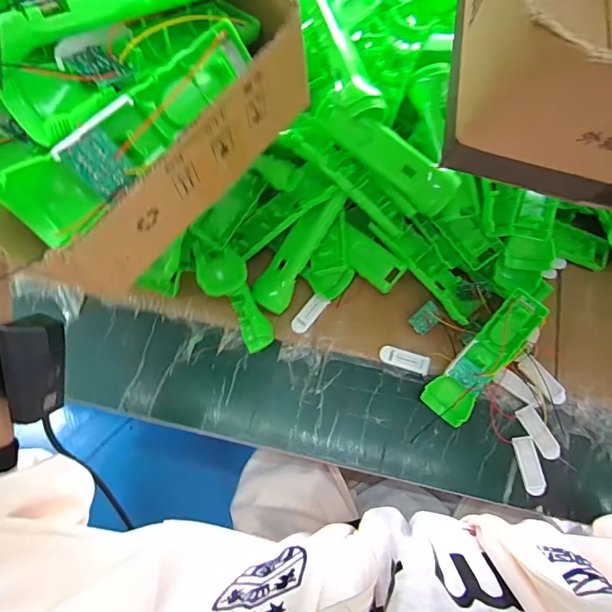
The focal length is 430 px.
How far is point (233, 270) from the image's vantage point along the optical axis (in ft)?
1.538

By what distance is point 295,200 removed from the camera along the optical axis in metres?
0.494

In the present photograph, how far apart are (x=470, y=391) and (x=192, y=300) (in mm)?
336

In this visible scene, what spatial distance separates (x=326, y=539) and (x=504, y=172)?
0.318 meters

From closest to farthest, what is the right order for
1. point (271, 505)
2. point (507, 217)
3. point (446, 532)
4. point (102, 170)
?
1. point (102, 170)
2. point (446, 532)
3. point (507, 217)
4. point (271, 505)

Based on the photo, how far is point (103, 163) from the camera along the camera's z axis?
0.758 feet

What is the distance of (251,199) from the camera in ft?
1.583

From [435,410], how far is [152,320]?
34.7 cm

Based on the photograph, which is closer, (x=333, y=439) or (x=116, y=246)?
(x=116, y=246)

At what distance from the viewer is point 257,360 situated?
19.62 inches

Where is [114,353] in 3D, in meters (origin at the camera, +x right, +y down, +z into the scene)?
(-0.227, 0.056, 0.503)

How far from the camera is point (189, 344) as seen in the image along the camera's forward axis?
1.661ft

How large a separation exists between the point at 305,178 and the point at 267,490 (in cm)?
40.3

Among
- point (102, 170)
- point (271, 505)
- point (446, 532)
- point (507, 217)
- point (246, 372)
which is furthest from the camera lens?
point (271, 505)

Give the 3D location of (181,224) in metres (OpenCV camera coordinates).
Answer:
(-0.084, -0.055, 0.287)

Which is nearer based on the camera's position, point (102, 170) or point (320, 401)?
point (102, 170)

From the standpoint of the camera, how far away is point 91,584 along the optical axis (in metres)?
0.237

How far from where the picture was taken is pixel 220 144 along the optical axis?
266 millimetres

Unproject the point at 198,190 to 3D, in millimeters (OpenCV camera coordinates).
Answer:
(-70, -75, 276)

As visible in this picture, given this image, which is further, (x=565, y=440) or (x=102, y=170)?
(x=565, y=440)

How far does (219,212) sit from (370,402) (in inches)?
10.66

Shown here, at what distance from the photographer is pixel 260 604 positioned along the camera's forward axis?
0.255 metres

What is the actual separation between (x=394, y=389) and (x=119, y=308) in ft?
1.134
